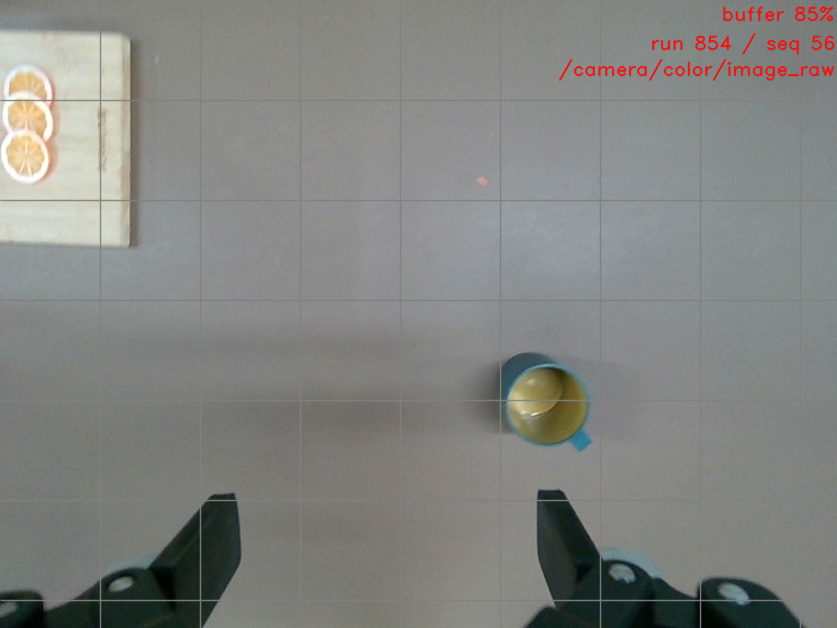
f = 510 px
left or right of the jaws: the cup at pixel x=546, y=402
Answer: right
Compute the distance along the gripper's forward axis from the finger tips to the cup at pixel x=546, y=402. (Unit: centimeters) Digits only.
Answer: 40.5
